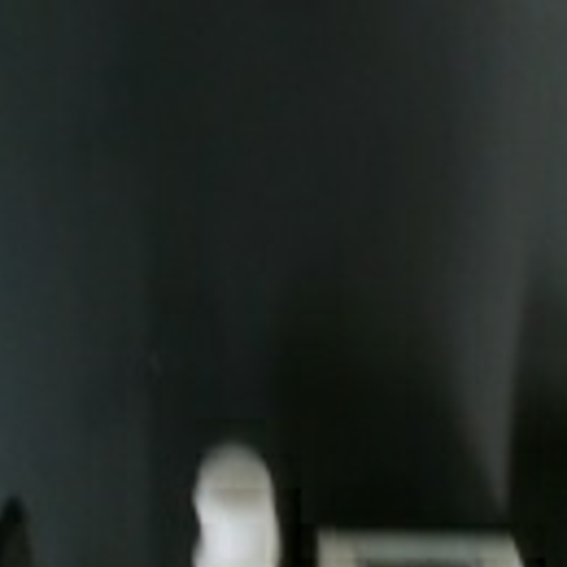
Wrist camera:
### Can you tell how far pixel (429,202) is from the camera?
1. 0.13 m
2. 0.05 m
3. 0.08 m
1

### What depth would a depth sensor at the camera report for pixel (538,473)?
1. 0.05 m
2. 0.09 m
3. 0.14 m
3

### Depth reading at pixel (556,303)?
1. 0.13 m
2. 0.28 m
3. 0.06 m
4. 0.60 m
1

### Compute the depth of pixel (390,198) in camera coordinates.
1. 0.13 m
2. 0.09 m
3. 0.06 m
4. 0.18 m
1

